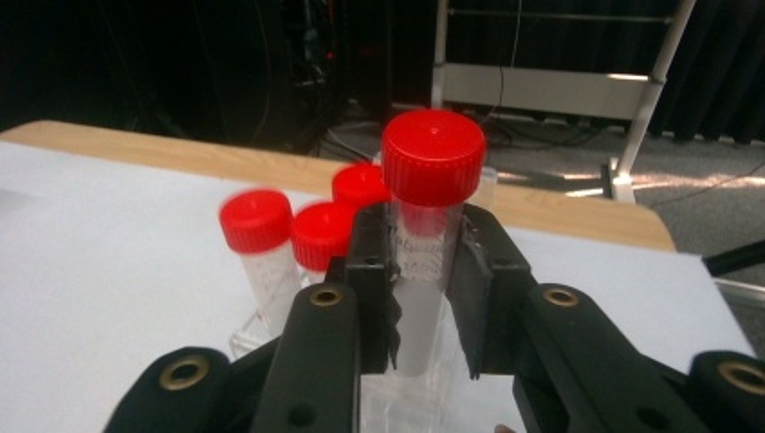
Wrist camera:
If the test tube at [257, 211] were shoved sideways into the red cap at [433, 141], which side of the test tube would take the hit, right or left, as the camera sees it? right
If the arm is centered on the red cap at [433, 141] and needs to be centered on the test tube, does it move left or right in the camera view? left
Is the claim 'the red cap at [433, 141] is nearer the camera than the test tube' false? no
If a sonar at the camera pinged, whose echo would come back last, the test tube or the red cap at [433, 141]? the test tube
